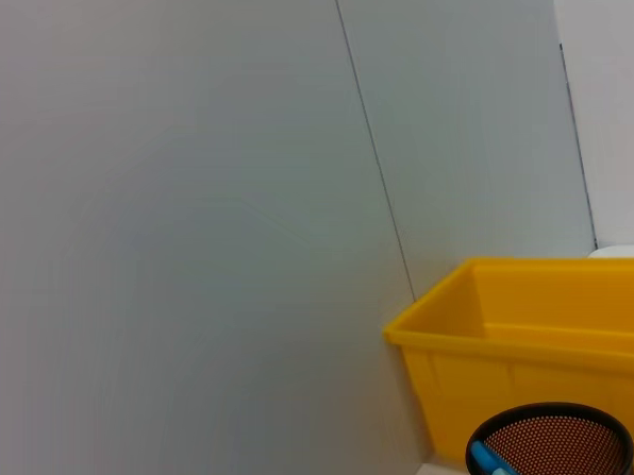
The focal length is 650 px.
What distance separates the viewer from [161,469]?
0.34 meters

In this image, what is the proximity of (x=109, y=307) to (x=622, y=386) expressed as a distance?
289 mm

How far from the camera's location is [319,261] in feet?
1.42

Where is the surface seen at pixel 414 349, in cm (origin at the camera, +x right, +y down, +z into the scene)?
(7.1, 8.2, 47.3)

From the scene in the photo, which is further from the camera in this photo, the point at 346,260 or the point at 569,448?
the point at 346,260

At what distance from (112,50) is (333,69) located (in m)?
0.17

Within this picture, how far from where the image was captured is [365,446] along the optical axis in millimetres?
463

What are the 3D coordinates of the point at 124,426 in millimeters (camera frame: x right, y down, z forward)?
(-95, 94, 319)

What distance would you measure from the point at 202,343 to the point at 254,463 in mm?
84

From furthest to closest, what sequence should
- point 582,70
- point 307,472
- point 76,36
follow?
point 582,70 > point 307,472 > point 76,36

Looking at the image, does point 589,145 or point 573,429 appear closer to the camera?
point 573,429

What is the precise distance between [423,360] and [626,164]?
45.2cm

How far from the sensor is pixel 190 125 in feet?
1.16

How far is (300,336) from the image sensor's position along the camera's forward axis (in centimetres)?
41.6

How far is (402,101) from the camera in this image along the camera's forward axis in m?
0.51

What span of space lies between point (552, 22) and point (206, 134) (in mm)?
531

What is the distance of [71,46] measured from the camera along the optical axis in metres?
0.30

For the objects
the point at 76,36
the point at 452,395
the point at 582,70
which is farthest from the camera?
the point at 582,70

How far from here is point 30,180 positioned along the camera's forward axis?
0.29m

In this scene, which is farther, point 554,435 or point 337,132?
point 337,132

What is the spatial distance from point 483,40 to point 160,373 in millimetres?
446

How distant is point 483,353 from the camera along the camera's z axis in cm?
43.3

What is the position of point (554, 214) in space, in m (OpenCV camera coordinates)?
(0.267, -0.026, 0.740)
